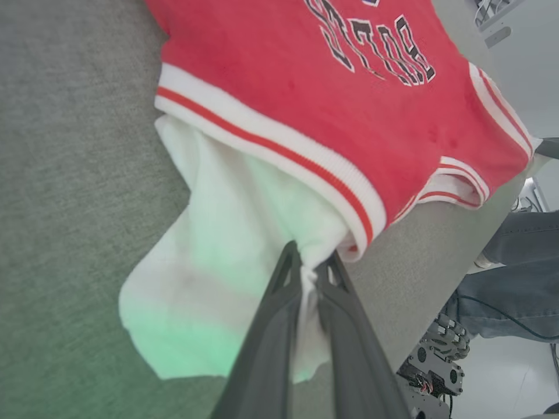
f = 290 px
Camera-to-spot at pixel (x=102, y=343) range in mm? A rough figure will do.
105 millimeters

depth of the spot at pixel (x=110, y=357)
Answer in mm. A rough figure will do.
106 millimeters

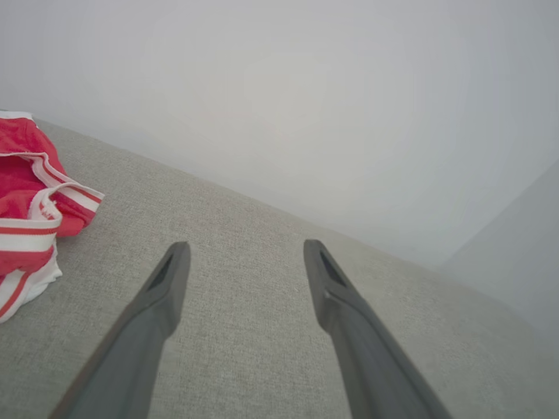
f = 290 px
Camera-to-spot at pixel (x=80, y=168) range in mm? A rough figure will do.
275 millimeters

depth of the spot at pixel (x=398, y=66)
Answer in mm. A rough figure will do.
468 millimeters

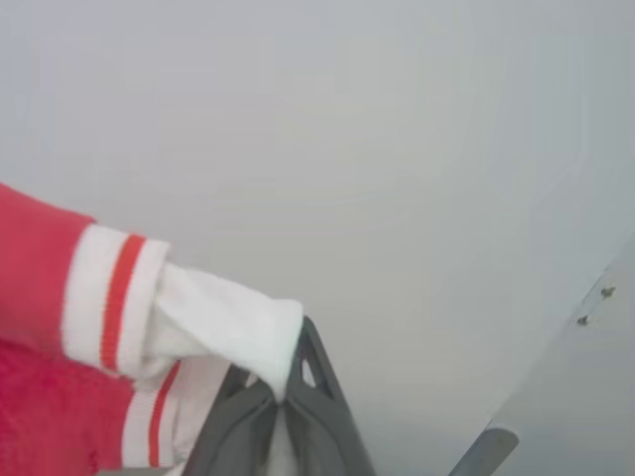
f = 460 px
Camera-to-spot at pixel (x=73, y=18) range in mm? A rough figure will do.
268 millimeters

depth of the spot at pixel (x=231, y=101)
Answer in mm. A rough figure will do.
294 millimeters

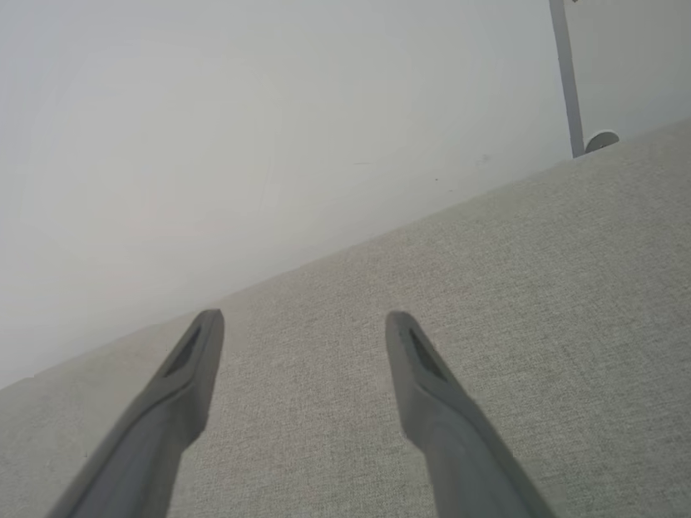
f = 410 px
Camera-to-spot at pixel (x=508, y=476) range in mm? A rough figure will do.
65 millimeters

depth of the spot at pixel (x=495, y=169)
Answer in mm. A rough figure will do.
539 millimeters

